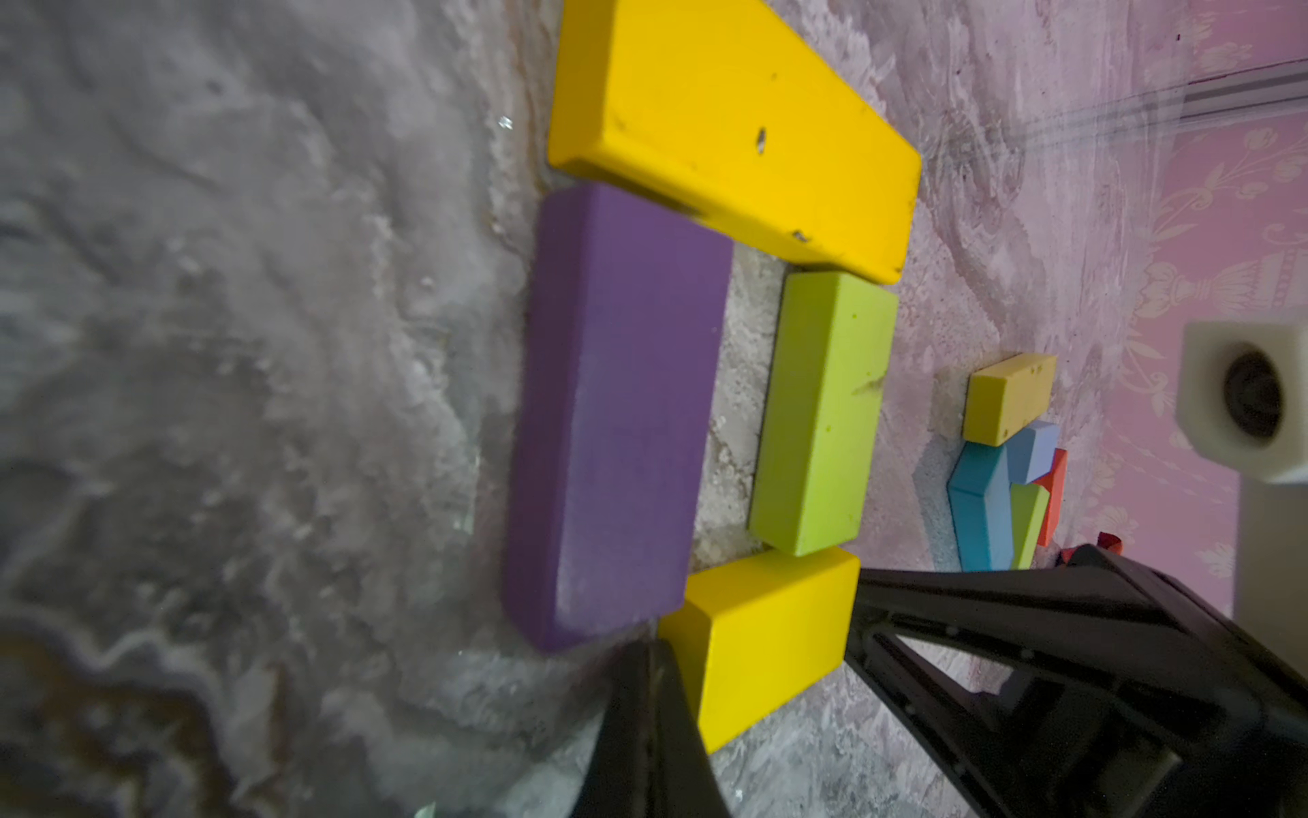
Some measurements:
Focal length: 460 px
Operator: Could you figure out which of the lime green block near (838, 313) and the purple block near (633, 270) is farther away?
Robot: The lime green block is further.
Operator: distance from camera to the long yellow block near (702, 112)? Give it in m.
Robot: Somewhere near 0.066 meters.
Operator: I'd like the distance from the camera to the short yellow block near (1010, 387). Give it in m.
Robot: Looks like 0.199 meters.
